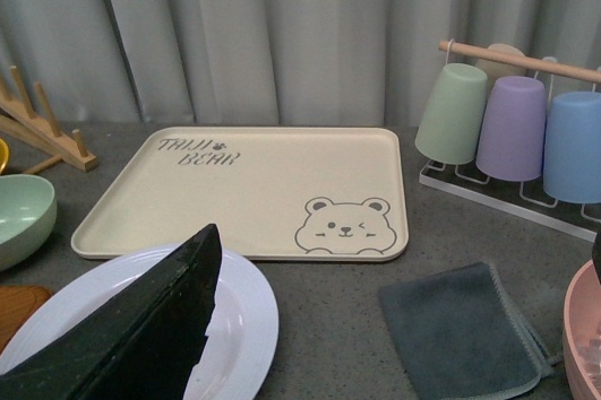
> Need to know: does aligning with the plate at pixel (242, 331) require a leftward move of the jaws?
Yes
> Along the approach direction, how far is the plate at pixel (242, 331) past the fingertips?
In the gripper's forward direction, the gap from the tips to the plate at pixel (242, 331) measures 173 millimetres.
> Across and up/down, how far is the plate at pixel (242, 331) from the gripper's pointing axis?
In the end effector's frame, pointing the fingers straight at the plate at pixel (242, 331) calls for a shift of 110 millimetres left and 271 millimetres down.
